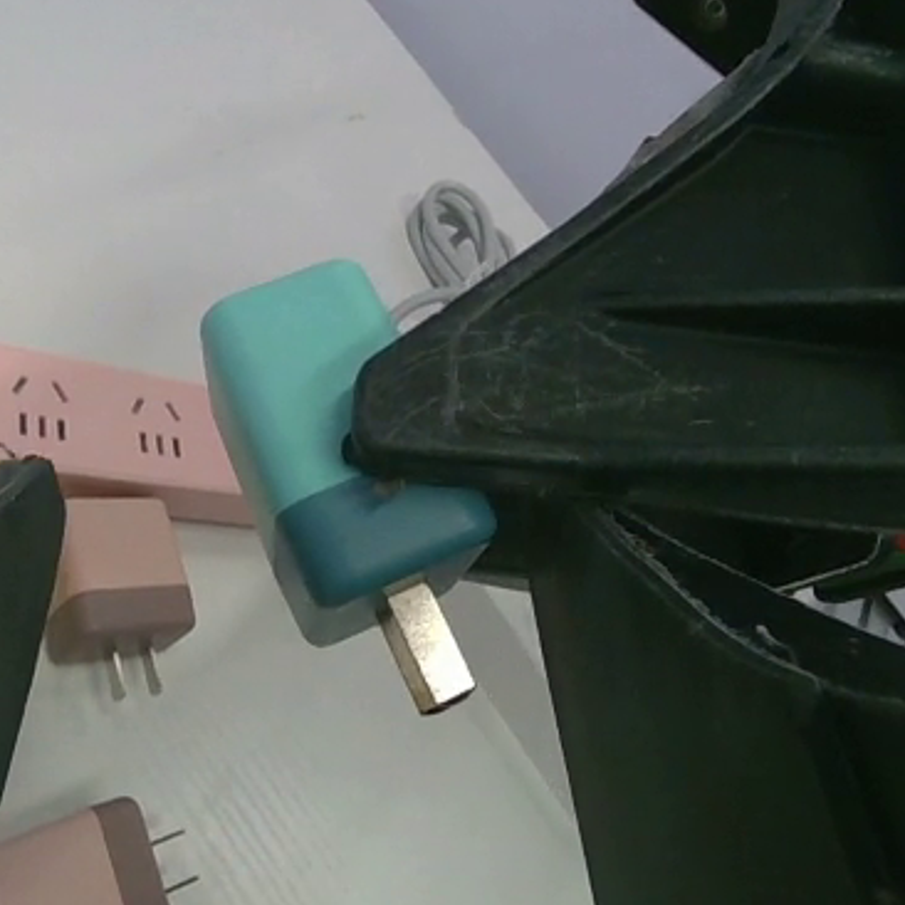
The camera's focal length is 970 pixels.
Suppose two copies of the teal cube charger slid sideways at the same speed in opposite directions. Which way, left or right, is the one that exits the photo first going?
left
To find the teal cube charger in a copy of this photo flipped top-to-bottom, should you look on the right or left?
left
